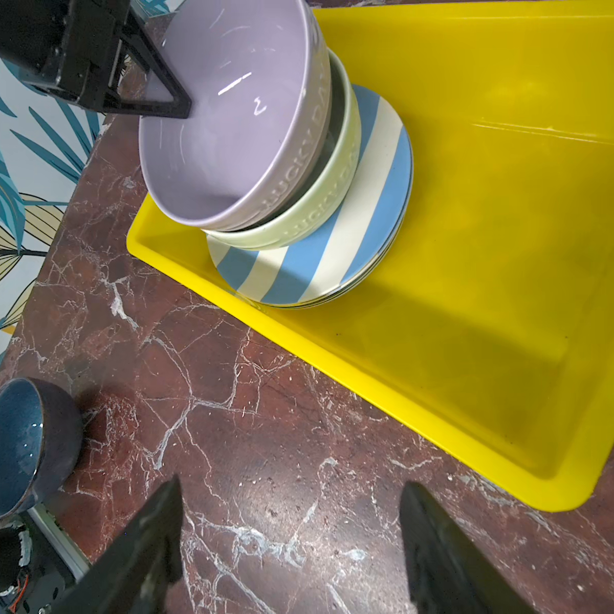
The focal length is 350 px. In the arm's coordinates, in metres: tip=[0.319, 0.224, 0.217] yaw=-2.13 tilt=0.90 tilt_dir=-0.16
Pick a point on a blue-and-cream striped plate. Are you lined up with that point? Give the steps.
Blue-and-cream striped plate: at (337, 255)
Where the gripper would land, going straight down: (398, 453)
Error right in the picture ≈ -0.025 m
Error up in the picture ≈ 0.142 m
Picture right, in the arm's axes = (cos(yaw), sin(yaw)) = (cos(-2.13), sin(-2.13)) = (-0.531, -0.848)
Picture up, in the arm's axes = (-sin(yaw), cos(yaw)) = (0.848, -0.531)
Move = error right × picture right + error up × picture up = -0.025 × (-0.531, -0.848) + 0.142 × (0.848, -0.531) = (0.134, -0.054) m
New position = tip + move = (0.319, 0.224) + (0.134, -0.054) = (0.453, 0.170) m
Length of the move = √(0.134² + (-0.054)²) = 0.144 m
Lined up (within 0.02 m)? 0.144 ≥ 0.02, so no
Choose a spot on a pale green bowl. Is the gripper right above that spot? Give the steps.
Pale green bowl: at (314, 213)
Where the gripper would land, going straight down: (398, 453)
Error right in the picture ≈ -0.024 m
Error up in the picture ≈ 0.150 m
Picture right, in the arm's axes = (cos(yaw), sin(yaw)) = (cos(-2.13), sin(-2.13)) = (-0.531, -0.848)
Picture up, in the arm's axes = (-sin(yaw), cos(yaw)) = (0.848, -0.531)
Move = error right × picture right + error up × picture up = -0.024 × (-0.531, -0.848) + 0.150 × (0.848, -0.531) = (0.140, -0.059) m
New position = tip + move = (0.319, 0.224) + (0.140, -0.059) = (0.459, 0.165) m
Length of the move = √(0.140² + (-0.059)²) = 0.152 m
Lined up (within 0.02 m)? 0.152 ≥ 0.02, so no
